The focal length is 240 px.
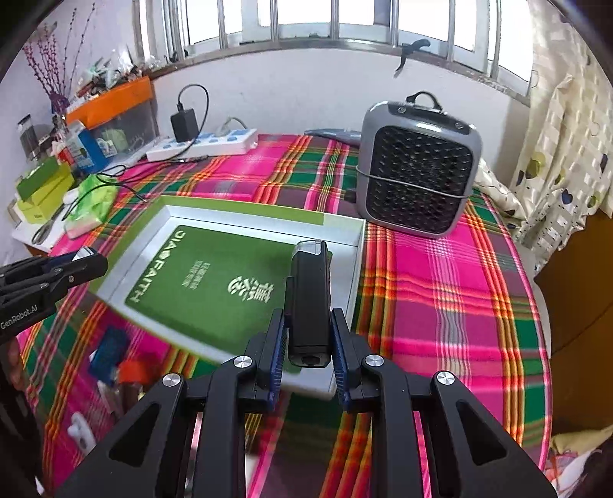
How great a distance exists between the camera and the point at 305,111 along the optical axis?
50.4 centimetres

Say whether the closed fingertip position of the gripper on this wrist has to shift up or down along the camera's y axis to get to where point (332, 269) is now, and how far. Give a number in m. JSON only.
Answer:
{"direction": "up", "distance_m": 0.025}

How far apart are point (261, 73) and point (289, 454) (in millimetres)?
669

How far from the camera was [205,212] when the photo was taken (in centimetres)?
24.6

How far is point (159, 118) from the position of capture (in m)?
0.540

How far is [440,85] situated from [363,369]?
0.617m

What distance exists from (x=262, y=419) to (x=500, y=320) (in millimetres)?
226

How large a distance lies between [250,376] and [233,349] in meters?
0.101

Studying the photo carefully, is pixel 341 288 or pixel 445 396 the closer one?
pixel 445 396

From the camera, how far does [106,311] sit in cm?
17.9

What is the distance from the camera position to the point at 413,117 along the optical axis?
0.509 feet

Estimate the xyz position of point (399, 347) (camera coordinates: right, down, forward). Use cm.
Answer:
(7.3, 6.9, 16.1)

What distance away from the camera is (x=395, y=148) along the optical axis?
17.5 centimetres

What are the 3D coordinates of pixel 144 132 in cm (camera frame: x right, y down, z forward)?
(-47.5, -37.0, 50.4)

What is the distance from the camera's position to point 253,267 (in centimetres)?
21.3

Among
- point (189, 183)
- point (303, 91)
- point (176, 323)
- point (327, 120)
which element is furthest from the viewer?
point (327, 120)

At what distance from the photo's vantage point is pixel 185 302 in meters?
0.188

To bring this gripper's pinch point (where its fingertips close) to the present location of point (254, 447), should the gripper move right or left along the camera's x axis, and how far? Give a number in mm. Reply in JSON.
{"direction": "left", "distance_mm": 34}

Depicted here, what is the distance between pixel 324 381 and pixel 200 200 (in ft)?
0.702

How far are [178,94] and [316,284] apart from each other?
2.316ft

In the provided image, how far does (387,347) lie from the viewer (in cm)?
16.2

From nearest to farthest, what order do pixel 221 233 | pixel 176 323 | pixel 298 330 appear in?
pixel 298 330
pixel 176 323
pixel 221 233

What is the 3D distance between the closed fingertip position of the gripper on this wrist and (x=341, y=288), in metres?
0.074

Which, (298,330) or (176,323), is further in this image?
(176,323)

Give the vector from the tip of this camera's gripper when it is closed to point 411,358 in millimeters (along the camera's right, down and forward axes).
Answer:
(80, 40, 25)

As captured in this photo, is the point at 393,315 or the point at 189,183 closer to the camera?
the point at 393,315

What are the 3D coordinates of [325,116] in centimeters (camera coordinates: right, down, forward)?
(5.0, -34.7, 50.7)
